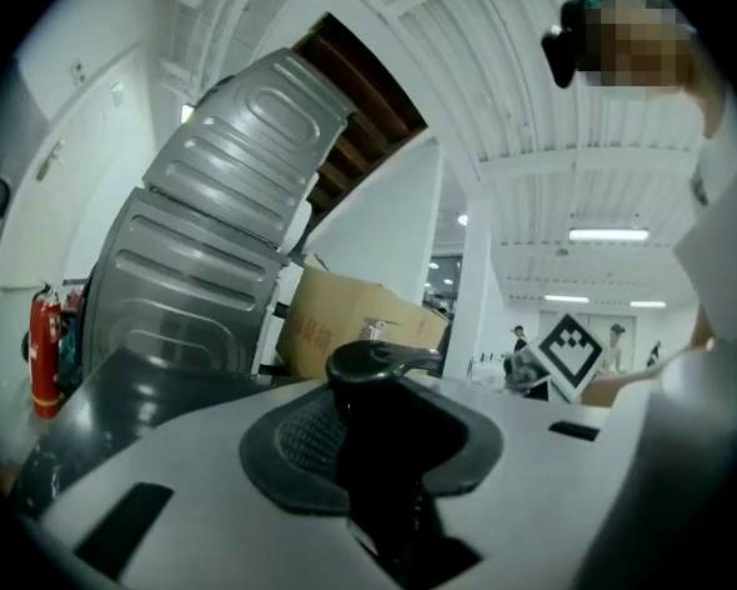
**Question:** Could you estimate how much farther the spot at pixel (407, 250) is from the camera than the spot at pixel (309, 346)? Roughly is fine.
**Answer:** 0.6 m

**Question:** Could you check which is nearer to the camera, the spot at pixel (356, 201) or the spot at pixel (530, 385)?
**Answer:** The spot at pixel (530, 385)

**Question:** Estimate, in the real 3D scene, the distance from the spot at pixel (214, 190) to the spot at pixel (345, 166). Roughly is fine.
**Answer:** 1.6 m

**Question:** Can you tell me which is farther away, the spot at pixel (419, 228) or the spot at pixel (345, 166)?
**Answer:** The spot at pixel (345, 166)

**Question:** Please compute the straight-line distance between the spot at pixel (309, 346) and the spot at pixel (419, 228). Roughly is fine.
**Answer:** 1.1 m

**Question:** how far is it the spot at pixel (407, 250) to the spot at pixel (356, 201)
Roughly is fine.
**Answer:** 1.0 m

**Question:** please estimate depth for the spot at pixel (214, 190)
Roughly is fine.
**Answer:** 0.4 m

